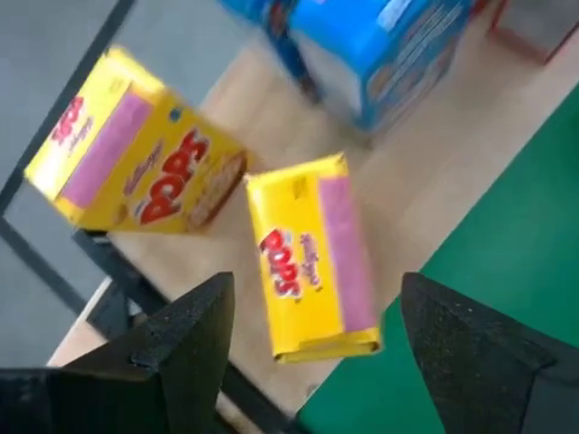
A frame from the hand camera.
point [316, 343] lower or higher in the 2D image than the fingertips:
Lower
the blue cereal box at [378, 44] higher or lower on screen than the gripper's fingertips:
Higher
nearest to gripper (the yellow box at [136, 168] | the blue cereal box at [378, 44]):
The blue cereal box
